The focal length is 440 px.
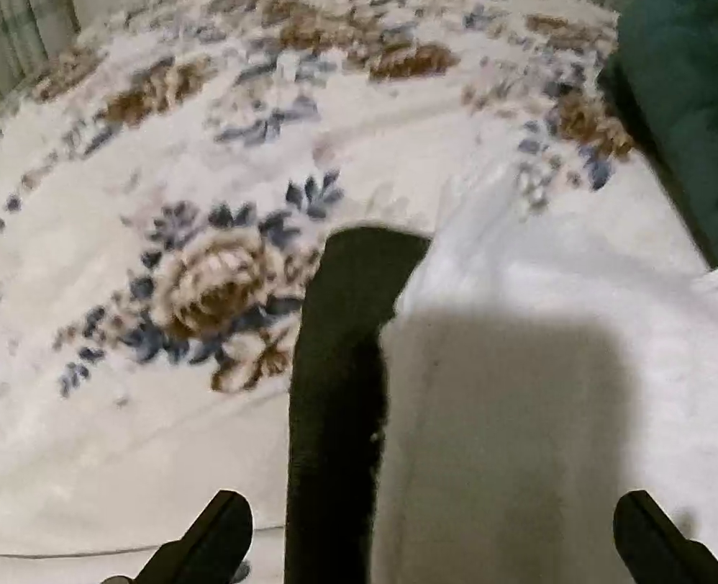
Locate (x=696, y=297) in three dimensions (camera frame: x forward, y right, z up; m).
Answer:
(0.172, 0.165, 0.004)

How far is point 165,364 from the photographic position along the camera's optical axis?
0.921 ft

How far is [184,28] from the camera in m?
0.623

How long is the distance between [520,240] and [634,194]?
31.1 centimetres

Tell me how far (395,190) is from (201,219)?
163 millimetres

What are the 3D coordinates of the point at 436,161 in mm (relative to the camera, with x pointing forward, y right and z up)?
(381, 66, 119)

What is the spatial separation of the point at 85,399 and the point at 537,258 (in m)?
0.298

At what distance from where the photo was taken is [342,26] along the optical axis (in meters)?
0.558

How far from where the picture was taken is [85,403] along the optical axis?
0.865 ft

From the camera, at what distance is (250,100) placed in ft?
1.481

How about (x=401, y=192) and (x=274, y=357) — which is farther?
(x=401, y=192)

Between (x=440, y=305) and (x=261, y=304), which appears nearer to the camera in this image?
(x=440, y=305)

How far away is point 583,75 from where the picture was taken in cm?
49.5

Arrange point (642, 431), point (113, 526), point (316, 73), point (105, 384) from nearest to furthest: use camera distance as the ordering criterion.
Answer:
1. point (642, 431)
2. point (113, 526)
3. point (105, 384)
4. point (316, 73)

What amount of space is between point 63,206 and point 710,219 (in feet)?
2.056

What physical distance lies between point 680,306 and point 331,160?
308 mm

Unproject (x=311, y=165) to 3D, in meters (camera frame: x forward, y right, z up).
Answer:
(0.381, -0.044, 0.113)

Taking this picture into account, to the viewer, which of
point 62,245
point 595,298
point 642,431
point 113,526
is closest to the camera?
point 642,431

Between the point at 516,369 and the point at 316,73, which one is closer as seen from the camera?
the point at 516,369

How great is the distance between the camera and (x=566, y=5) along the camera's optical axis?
681 millimetres

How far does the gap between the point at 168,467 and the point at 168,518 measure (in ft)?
0.105

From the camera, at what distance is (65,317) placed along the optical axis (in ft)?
1.001

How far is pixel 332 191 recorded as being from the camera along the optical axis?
36.2 centimetres
